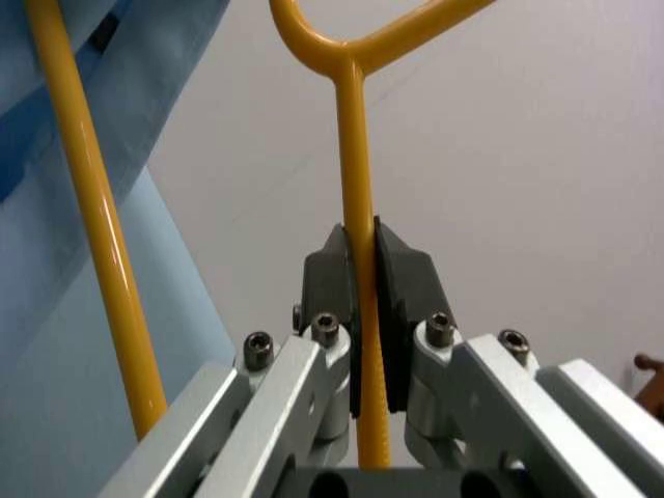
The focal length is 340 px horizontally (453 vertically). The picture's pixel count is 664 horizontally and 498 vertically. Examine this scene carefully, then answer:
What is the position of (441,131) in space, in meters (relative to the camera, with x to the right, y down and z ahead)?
(0.239, -0.191, 0.712)

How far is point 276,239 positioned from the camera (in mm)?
654

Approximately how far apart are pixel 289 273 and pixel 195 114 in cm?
31.1

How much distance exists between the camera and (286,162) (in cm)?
68.1

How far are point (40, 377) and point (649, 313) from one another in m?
1.13

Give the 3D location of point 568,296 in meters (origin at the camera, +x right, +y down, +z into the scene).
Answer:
(0.486, 0.068, 0.678)

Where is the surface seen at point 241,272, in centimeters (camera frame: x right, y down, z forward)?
(-16.5, 3.0, 63.8)

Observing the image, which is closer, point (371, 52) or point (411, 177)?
point (371, 52)

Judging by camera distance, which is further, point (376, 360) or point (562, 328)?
point (562, 328)

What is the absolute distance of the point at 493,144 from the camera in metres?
0.71

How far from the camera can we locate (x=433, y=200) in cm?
68.9

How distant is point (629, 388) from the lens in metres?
0.66

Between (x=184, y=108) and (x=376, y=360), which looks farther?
(x=184, y=108)

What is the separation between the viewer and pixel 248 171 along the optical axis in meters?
0.67

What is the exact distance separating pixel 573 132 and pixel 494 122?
17.2 centimetres

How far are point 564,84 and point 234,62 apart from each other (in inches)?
28.07

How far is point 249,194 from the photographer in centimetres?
66.4

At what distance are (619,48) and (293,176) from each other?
0.75m

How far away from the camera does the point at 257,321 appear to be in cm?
62.8

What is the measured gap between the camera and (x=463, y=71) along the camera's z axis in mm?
729

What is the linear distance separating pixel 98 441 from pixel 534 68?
99.8 cm
